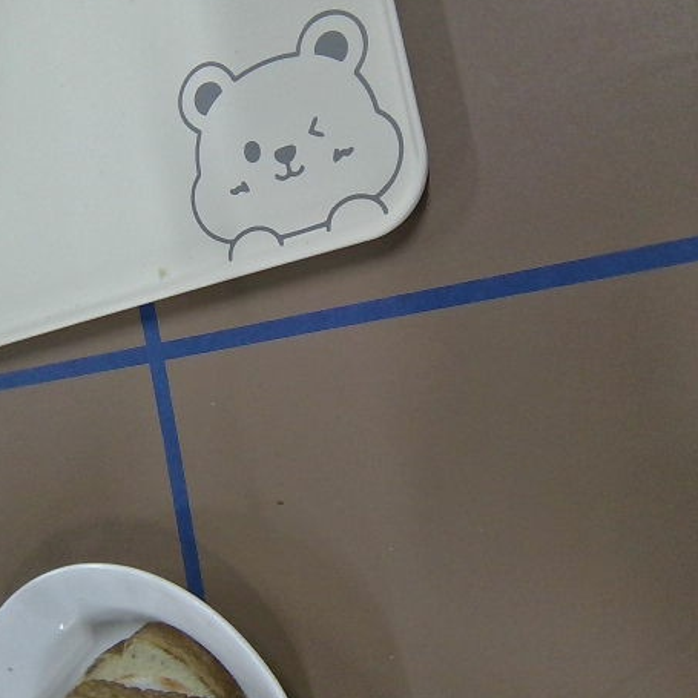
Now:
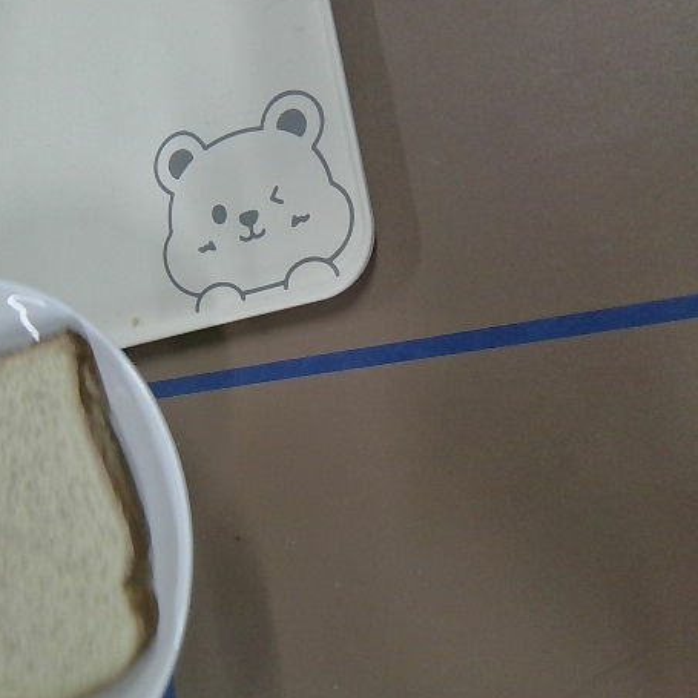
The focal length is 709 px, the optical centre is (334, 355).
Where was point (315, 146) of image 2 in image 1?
[358, 71]
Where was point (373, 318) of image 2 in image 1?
[426, 258]
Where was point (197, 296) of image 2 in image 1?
[229, 243]
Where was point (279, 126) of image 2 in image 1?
[318, 51]
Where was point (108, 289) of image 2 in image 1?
[131, 239]
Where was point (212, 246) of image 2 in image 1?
[245, 187]
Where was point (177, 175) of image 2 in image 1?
[204, 111]
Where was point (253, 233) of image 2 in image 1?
[291, 171]
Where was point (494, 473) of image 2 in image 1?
[565, 422]
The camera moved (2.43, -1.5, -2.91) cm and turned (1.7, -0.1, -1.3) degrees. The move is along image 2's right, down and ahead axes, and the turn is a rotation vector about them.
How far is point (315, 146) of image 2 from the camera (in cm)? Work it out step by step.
Same point in image 1: (358, 71)
Lens distortion: small
Corrected for the turn = (358, 71) rotated by (-1.7, 0.1, 1.3) degrees = (365, 96)
Disparity in x = 365 - 315 = 50 px
Pixels from centre = 365 - 334 = 31 px
Depth = (focal length × move right - pixels from centre × move ahead) / disparity = (709 × 2.43 - 31 × (-2.91)) / 50 = (1722.87 - (-90.21)) / 50 = 1813.08 / 50 = 36.3 cm
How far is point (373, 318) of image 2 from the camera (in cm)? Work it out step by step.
Same point in image 1: (426, 258)
Lens distortion: small
Corrected for the turn = (426, 258) rotated by (-1.7, 0.1, 1.3) degrees = (429, 281)
Disparity in x = 429 - 373 = 56 px
Pixels from centre = 429 - 334 = 95 px
Depth = (focal length × move right - pixels from centre × move ahead) / disparity = (709 × 2.43 - 95 × (-2.91)) / 56 = (1722.87 - (-276.45)) / 56 = 1999.32 / 56 = 35.7 cm
